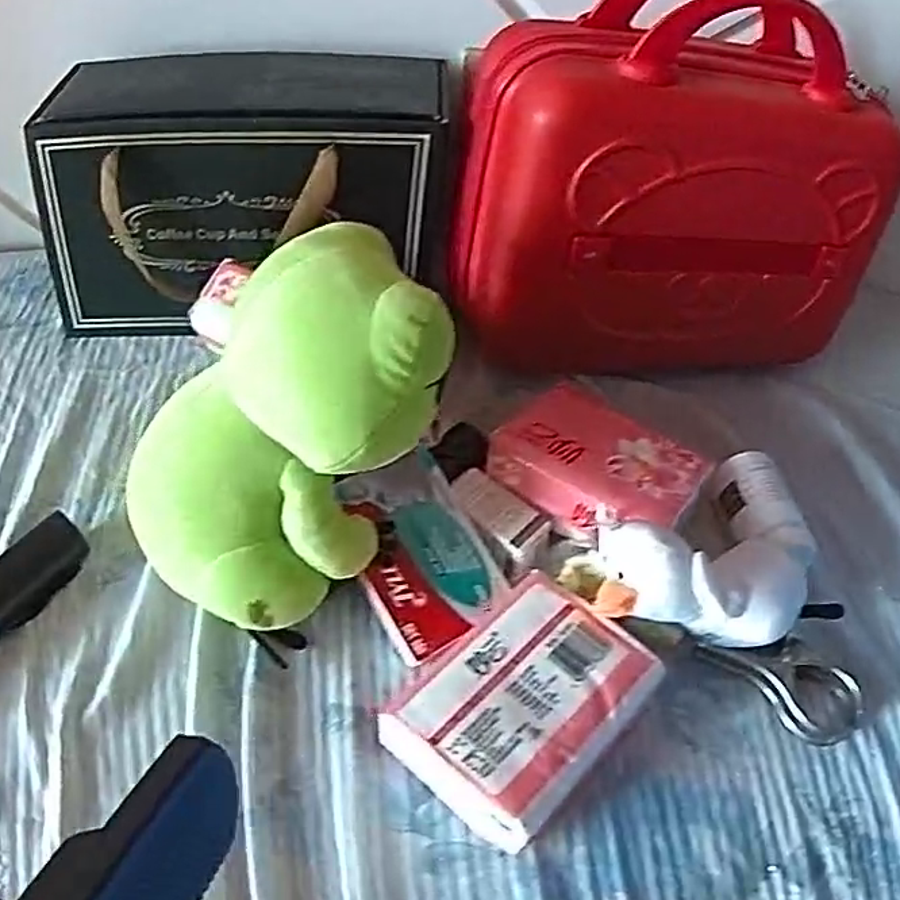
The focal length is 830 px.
**Question:** If the pink tissue pack stays put, which way does the black gift box at column 233, row 210 go to reach it, right or left?
Options: left | right
**Answer:** right

**Question:** Which direction on screen, down or up, brings the green frog plush at column 288, row 434 to the black gift box at column 233, row 210?
Options: up | down
**Answer:** up

**Question:** Compared with the red-and-white box at column 523, row 725, which side is the green frog plush at column 288, row 434 on in the image, left or right?
Options: right | left
**Answer:** left

**Question:** With the green frog plush at column 288, row 434 as the goal, is the required motion of the metal clip to the left or to the right in the image?
Options: right | left
**Answer:** left

**Question:** Reply with right or left: which side of the black gift box at column 233, row 210 is the white duck plush at column 704, row 576 on in the image?
Options: left | right
**Answer:** right

**Question:** Can you confirm whether the red-and-white box at column 523, row 725 is narrower than 0.09 m?
Options: No | Yes
**Answer:** No

